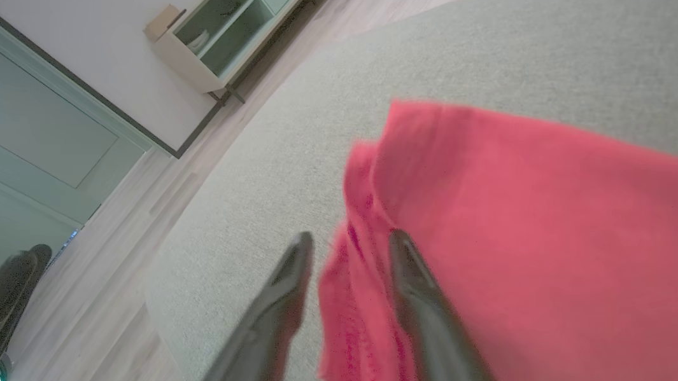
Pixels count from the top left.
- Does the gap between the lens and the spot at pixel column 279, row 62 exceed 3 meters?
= Nope.
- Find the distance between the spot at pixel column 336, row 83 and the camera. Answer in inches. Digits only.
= 14.7
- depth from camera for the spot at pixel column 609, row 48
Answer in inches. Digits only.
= 6.6
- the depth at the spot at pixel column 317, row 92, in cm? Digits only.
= 39.2
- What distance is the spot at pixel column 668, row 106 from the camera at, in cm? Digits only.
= 13.0
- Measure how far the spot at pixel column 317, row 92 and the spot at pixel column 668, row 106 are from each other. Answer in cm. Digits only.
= 32.2
